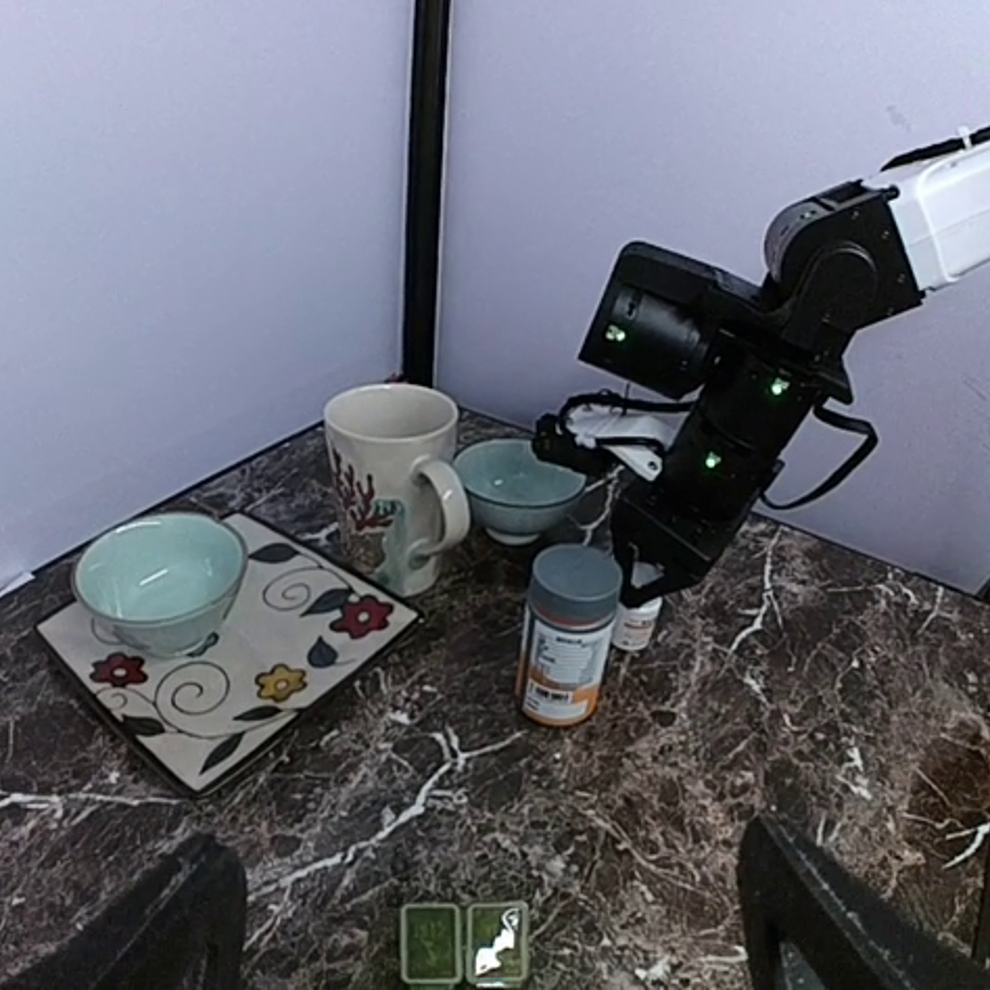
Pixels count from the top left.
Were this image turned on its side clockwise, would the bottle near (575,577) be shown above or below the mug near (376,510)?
below
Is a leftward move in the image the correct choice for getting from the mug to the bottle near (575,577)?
no
